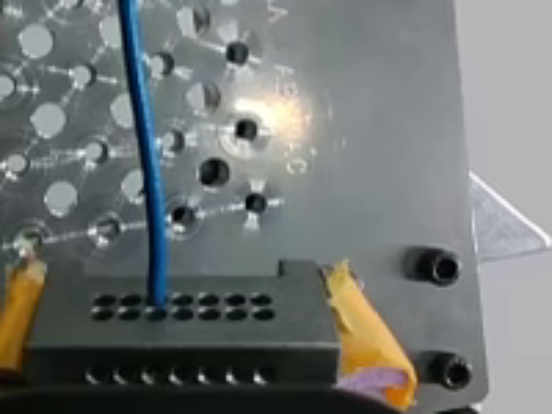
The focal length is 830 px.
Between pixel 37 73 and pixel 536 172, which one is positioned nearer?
pixel 37 73

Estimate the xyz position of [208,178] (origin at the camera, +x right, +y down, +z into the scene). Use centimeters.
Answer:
(-1.8, -0.8, 22.0)

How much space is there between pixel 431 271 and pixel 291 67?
0.222 ft

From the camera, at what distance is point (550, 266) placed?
10.73 inches

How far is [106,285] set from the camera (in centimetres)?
11.7

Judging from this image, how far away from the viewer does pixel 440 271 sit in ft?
0.783

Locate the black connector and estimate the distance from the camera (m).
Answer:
(180, 329), 0.107 m

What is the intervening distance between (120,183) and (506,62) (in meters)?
0.125

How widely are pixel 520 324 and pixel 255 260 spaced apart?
3.85 inches

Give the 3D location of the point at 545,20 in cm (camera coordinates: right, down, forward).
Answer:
(8.0, -5.6, 26.3)

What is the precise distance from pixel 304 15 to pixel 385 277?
0.245 ft

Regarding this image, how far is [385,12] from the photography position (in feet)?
0.737

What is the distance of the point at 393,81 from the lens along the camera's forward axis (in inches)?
8.97

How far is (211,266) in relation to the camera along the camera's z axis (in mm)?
220

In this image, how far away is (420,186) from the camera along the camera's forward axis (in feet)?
0.770

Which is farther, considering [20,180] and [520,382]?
[520,382]

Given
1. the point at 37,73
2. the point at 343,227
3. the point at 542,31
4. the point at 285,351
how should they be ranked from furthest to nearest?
the point at 542,31 → the point at 343,227 → the point at 37,73 → the point at 285,351

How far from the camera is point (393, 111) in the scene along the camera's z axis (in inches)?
9.03
